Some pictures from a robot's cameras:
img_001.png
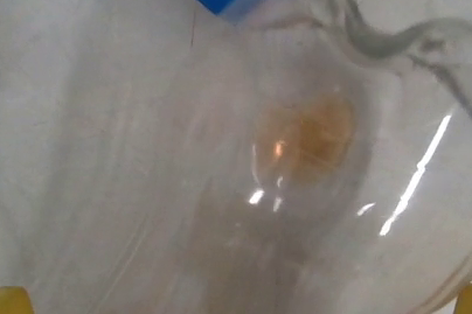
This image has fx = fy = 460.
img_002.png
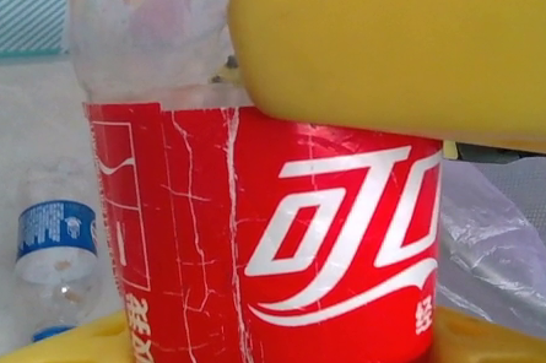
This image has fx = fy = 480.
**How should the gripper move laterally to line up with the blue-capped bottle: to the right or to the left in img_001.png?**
right

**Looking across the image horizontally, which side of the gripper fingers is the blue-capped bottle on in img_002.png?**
left

